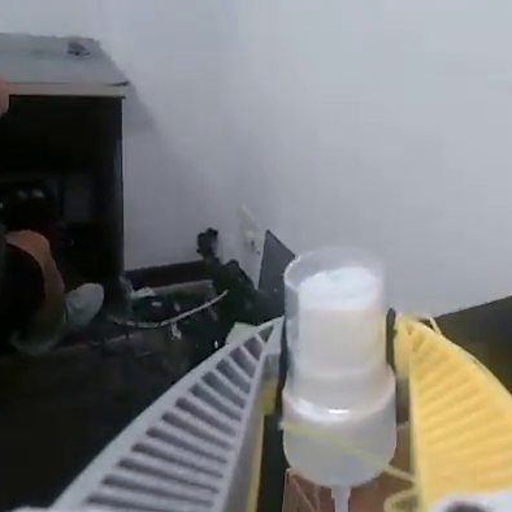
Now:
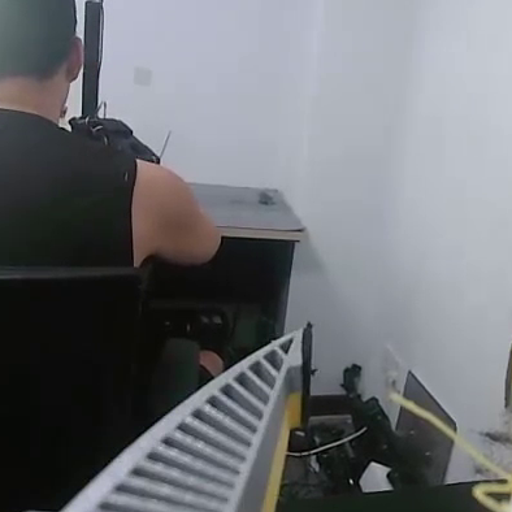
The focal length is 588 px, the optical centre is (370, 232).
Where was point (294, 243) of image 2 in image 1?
[120, 100]
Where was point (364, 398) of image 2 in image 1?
[223, 261]
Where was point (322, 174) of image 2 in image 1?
[144, 13]
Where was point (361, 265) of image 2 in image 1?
[205, 121]
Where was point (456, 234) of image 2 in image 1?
[305, 78]
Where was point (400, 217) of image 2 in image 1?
[243, 62]
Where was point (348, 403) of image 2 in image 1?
[207, 268]
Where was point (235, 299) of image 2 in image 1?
[58, 168]
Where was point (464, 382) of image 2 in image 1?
[323, 236]
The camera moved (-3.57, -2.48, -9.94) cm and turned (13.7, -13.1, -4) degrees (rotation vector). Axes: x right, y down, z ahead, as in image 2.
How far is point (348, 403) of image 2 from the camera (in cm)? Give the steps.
In image 1: (207, 268)
Lens distortion: small
With the camera's turn undone = (207, 268) rotated by (-13.7, 13.1, 4) degrees = (335, 403)
Parallax in x = 335 - 348 = -13 px
Pixels from centre = 335 - 370 = -35 px
Depth = (focal length · move right - pixels from centre · move ahead) / parallax = (588 · (-3.57) - (-35) · (-9.94)) / (-13) = (-2099.16 - 347.9) / (-13) = -2447.06 / (-13) = 188.2 cm
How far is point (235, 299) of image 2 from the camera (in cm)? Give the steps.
In image 1: (58, 168)
Lens distortion: small
With the camera's turn undone = (58, 168) rotated by (-13.7, 13.1, 4) degrees = (215, 294)
Parallax in x = 215 - 235 = -20 px
Pixels from centre = 215 - 370 = -155 px
Depth = (focal length · move right - pixels from centre · move ahead) / parallax = (588 · (-3.57) - (-155) · (-9.94)) / (-20) = (-2099.16 - 1540.7) / (-20) = -3639.86 / (-20) = 182.0 cm
